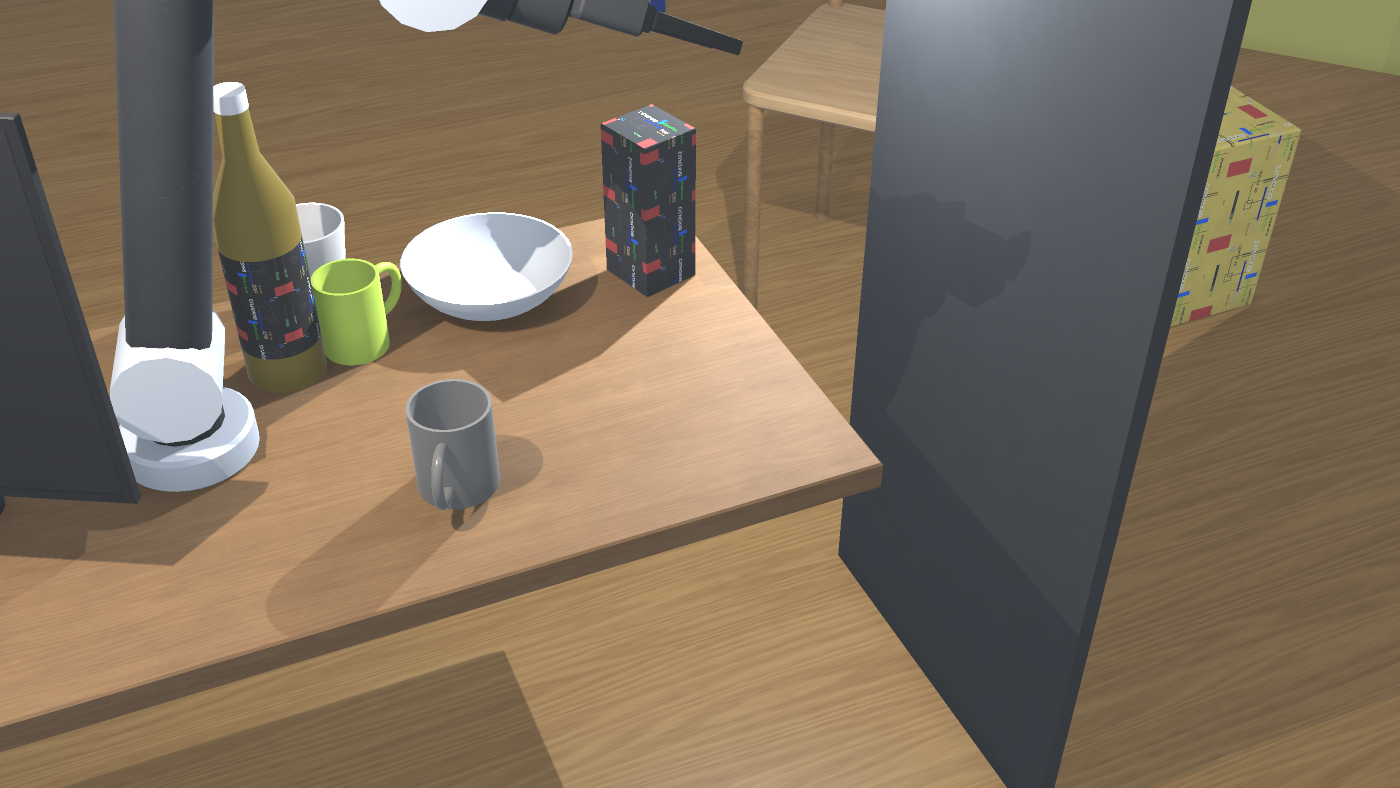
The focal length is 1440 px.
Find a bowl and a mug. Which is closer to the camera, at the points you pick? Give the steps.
Bowl: pixel (487, 265), depth: about 155.9 cm
Mug: pixel (355, 312), depth: about 139.2 cm
Compare the depths: 139.2 < 155.9
Closer: mug
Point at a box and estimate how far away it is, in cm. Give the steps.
Position in the image: (649, 198)
Edge pixels: (647, 106), (655, 293)
Apparent size = sqrt((655 - 647)^2 + (293 - 106)^2) = 187 px
True size: about 19.4 cm
Depth = focal length * true size / apparent size = 1440 * 19.4 / 187 = 149.4 cm
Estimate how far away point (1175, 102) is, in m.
1.240
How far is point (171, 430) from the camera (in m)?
1.246
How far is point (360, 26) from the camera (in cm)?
371.3
